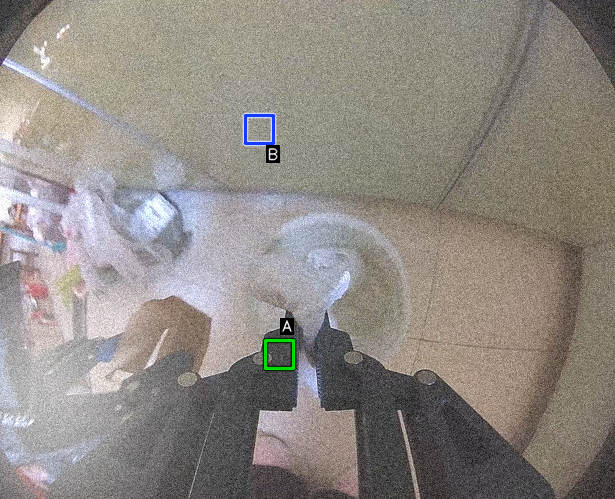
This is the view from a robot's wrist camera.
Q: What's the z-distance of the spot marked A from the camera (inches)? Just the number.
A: 3.1
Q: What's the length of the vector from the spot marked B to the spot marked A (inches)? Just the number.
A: 5.4
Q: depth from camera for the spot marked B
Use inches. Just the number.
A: 5.6
